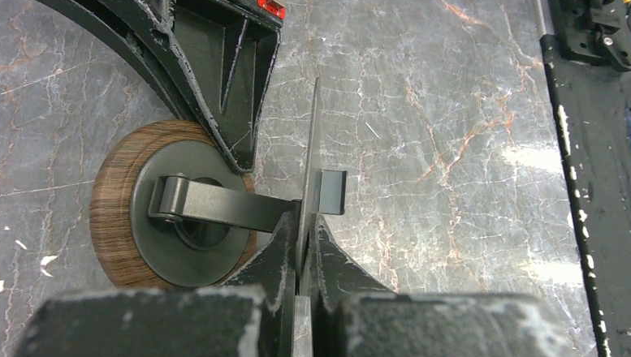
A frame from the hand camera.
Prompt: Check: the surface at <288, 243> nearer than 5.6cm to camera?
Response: No

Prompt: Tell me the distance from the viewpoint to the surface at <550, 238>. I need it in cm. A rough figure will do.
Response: The surface at <550, 238> sits about 24cm away.

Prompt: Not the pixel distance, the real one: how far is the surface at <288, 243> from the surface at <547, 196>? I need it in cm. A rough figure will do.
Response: Roughly 23cm.

